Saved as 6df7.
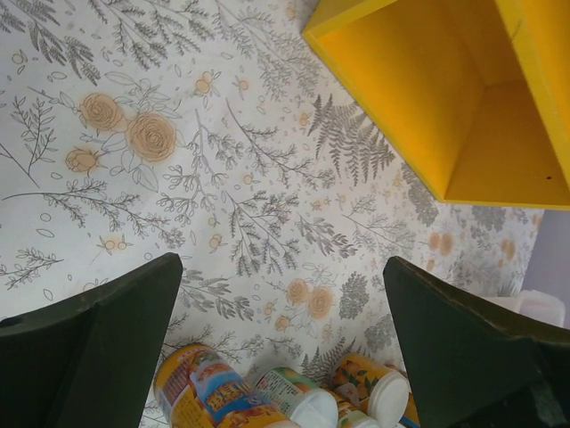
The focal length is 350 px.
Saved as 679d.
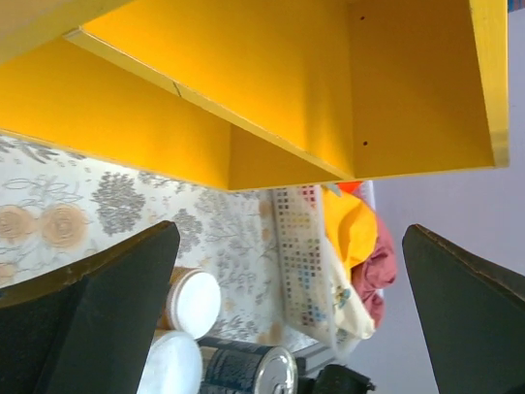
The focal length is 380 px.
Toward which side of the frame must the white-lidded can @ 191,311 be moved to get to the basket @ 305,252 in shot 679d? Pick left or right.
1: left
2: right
2
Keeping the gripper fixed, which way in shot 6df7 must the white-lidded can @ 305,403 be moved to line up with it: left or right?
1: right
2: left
2
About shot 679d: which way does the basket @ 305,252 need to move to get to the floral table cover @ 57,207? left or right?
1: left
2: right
1
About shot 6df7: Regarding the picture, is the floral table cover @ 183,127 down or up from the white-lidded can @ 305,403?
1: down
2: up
2
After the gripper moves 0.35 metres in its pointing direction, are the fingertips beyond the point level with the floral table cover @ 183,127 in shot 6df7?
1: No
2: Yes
2
